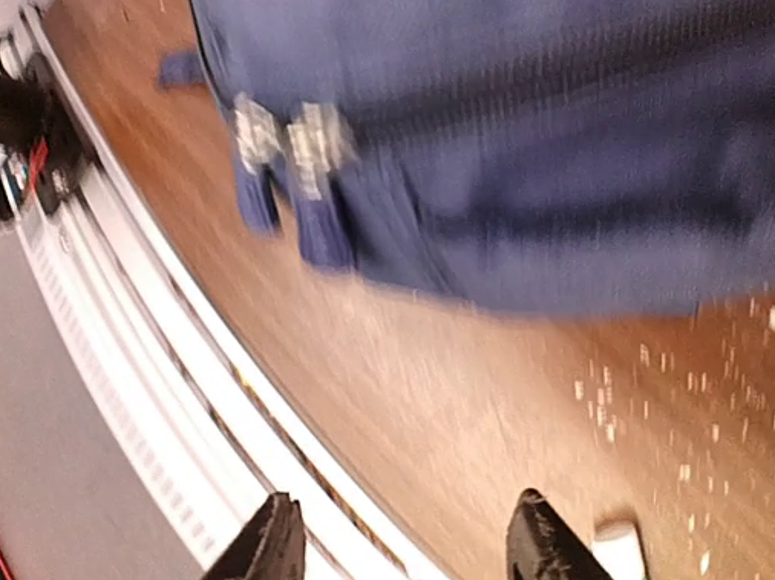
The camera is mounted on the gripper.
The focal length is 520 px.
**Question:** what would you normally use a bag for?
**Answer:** A bag is normally used for holding and carrying things.

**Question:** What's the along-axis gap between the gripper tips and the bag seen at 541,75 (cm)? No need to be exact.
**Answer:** 1 cm.

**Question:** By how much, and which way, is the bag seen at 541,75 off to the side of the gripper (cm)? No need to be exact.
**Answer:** 2 cm right.

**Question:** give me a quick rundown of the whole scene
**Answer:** The view is tilted and blurry, looking at a brown wood-look surface with a large blue fabric item across the top. A white and silver edge runs diagonally down the left side, with a grey area beyond it. Two dark gripper fingertips show at the bottom, and small bright specks are scattered on the right.

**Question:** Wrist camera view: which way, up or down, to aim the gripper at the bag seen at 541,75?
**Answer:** Up.

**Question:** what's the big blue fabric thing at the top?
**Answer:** It looks like a blue fabric bag with straps and pale buckles.

